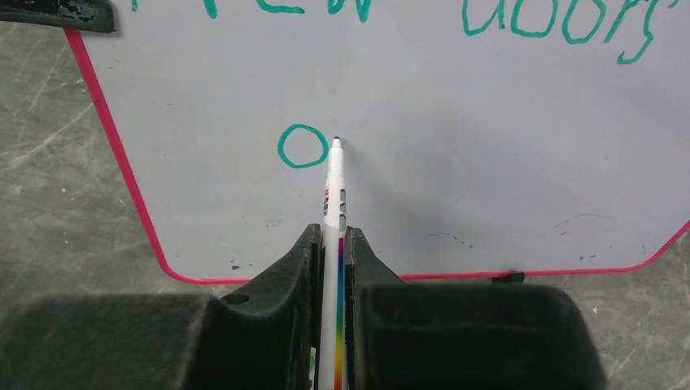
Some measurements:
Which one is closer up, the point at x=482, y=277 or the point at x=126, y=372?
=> The nearer one is the point at x=126, y=372.
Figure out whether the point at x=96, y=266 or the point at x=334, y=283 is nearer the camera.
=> It looks like the point at x=334, y=283 is nearer.
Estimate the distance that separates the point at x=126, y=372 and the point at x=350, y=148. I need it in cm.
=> Looks like 18.7 cm.
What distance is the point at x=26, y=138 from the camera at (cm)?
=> Somewhere near 30.3 cm.
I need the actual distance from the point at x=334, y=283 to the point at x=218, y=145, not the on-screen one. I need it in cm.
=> Straight line: 12.2 cm.
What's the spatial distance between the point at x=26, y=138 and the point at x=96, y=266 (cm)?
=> Approximately 13.0 cm.
